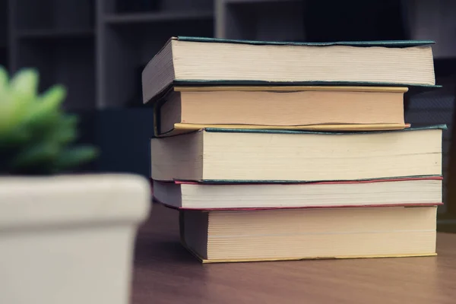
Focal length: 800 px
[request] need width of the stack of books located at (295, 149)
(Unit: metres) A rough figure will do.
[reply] 0.24 metres
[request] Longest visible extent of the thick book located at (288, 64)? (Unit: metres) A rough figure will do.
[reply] 0.23 metres
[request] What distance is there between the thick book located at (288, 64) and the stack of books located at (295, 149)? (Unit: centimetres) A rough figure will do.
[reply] 7 centimetres
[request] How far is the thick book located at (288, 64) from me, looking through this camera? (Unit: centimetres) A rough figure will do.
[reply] 65 centimetres
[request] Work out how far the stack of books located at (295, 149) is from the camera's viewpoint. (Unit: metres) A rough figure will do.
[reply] 0.64 metres
